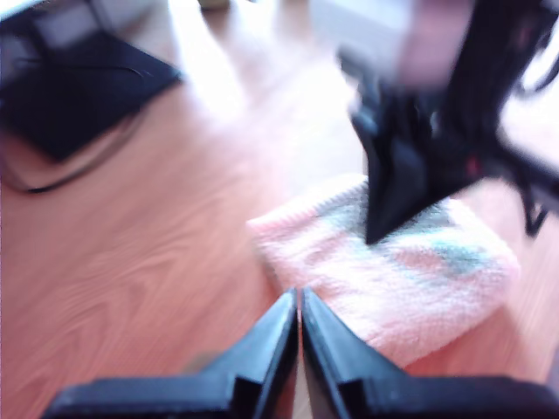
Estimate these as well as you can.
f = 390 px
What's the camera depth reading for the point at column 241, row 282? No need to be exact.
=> 31 centimeters.
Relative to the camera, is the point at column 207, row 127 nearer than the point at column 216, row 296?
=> No.
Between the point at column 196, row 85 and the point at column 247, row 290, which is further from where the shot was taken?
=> The point at column 196, row 85.
